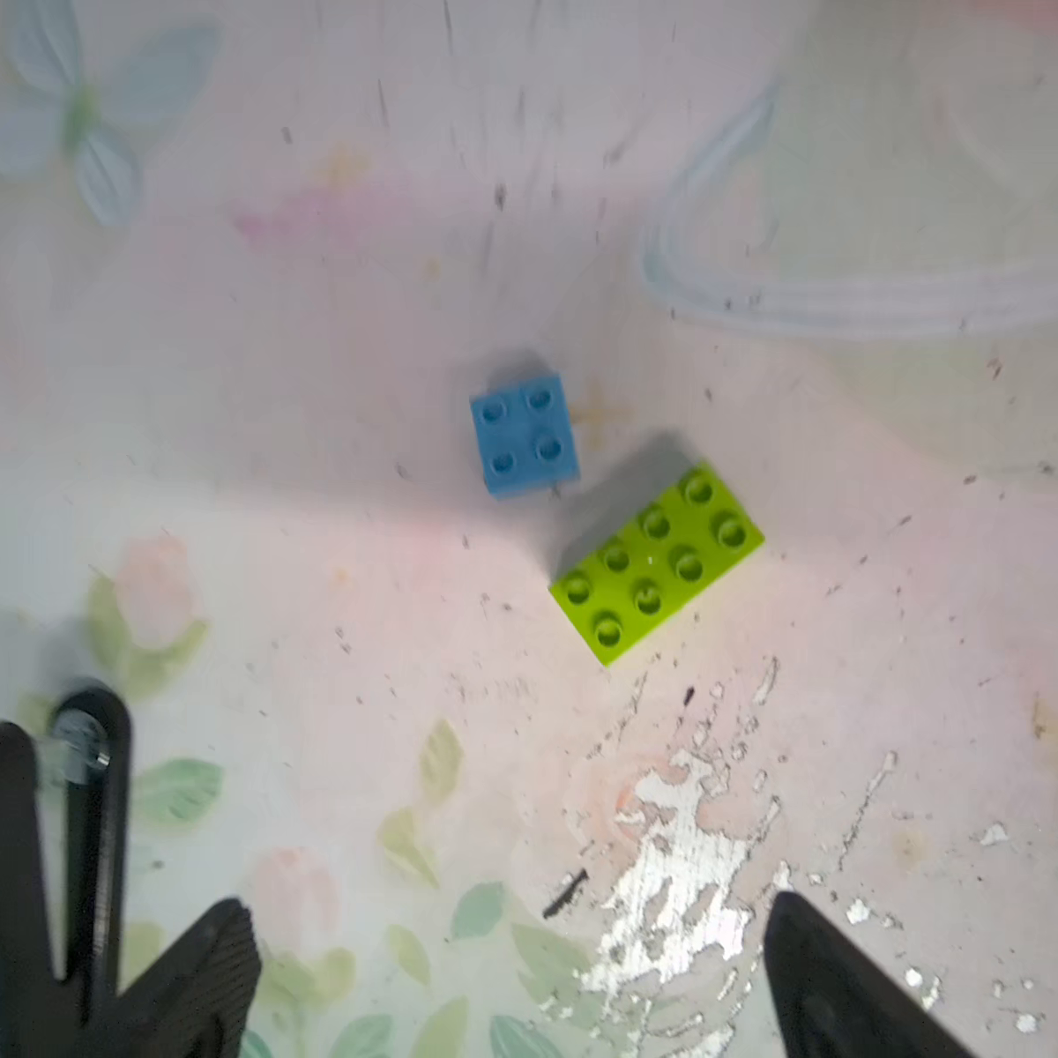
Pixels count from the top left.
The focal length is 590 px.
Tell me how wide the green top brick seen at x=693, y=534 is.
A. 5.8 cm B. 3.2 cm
B

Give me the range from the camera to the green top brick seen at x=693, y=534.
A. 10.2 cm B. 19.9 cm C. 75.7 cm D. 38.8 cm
B

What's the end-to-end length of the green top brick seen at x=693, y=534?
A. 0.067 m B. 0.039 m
A

